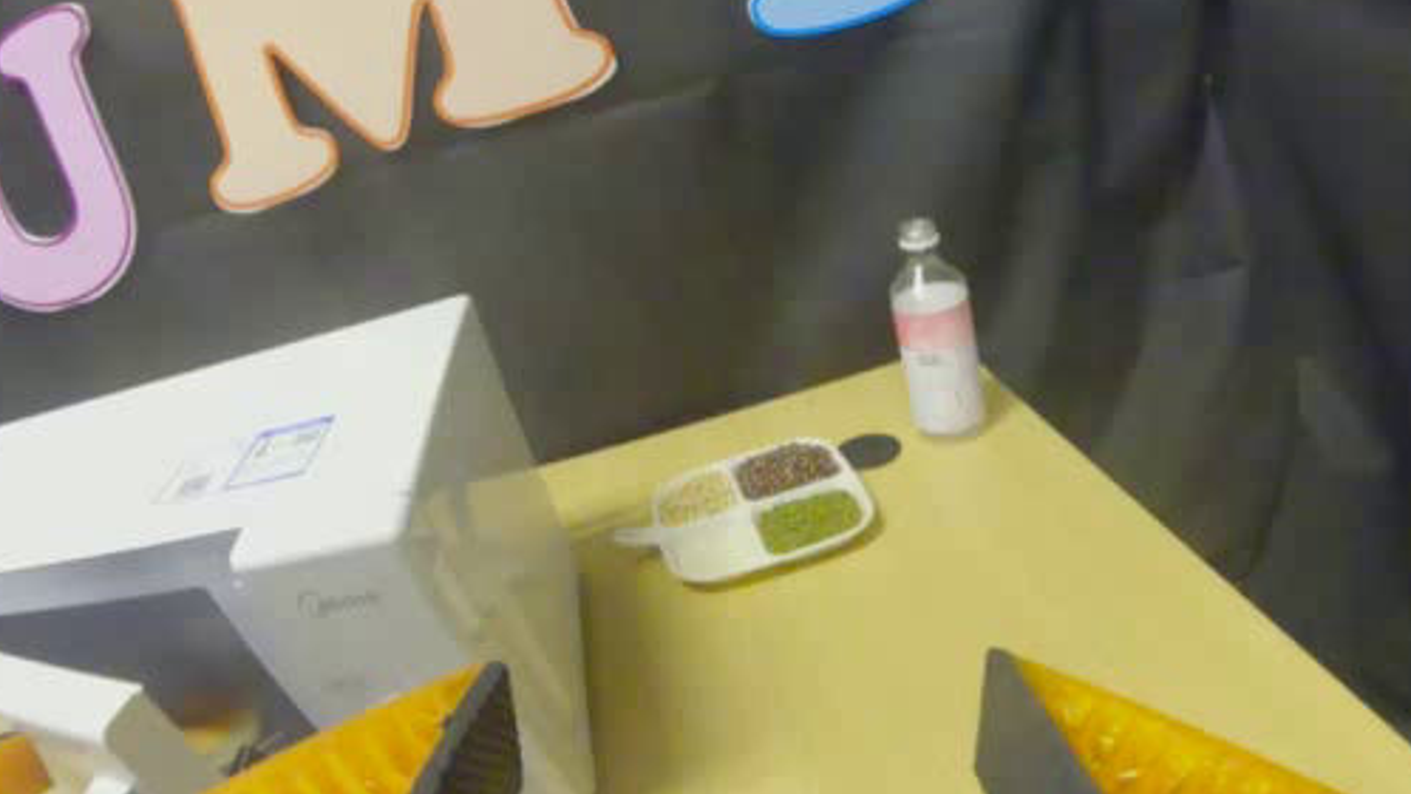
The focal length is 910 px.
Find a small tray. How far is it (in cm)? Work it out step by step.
Location: (763, 506)
Opposite edges: (654, 546), (862, 480)
Apparent size = sqrt((862 - 654)^2 + (546 - 480)^2) = 218 px
Actual size: about 16.2 cm
Distance from the camera = focal length * actual size / apparent size = 910 * 16.2 / 218 = 67.6 cm
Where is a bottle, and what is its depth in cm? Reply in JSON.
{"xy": [936, 330], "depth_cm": 66.1}
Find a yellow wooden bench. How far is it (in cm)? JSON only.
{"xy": [871, 733], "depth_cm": 43.0}
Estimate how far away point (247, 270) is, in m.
0.721
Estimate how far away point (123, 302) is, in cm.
71.6
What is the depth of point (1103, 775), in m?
0.099
